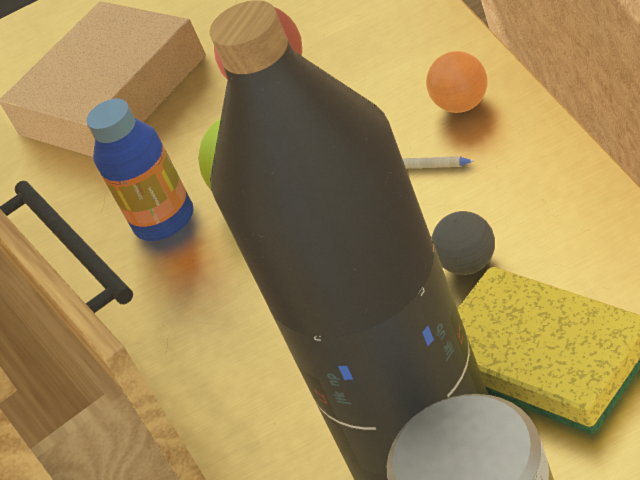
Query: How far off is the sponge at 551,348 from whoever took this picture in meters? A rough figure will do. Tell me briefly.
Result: The depth is 0.81 m.
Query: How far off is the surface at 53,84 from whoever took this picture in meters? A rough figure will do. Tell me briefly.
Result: The depth is 1.13 m.
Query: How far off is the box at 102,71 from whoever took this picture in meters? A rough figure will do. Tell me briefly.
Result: The depth is 1.13 m.
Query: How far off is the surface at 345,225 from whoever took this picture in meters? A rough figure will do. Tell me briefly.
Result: The depth is 0.64 m.
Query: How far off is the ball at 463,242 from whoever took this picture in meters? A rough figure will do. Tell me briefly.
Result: The depth is 0.88 m.
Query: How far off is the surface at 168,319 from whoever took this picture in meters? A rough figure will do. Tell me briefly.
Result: The depth is 0.96 m.
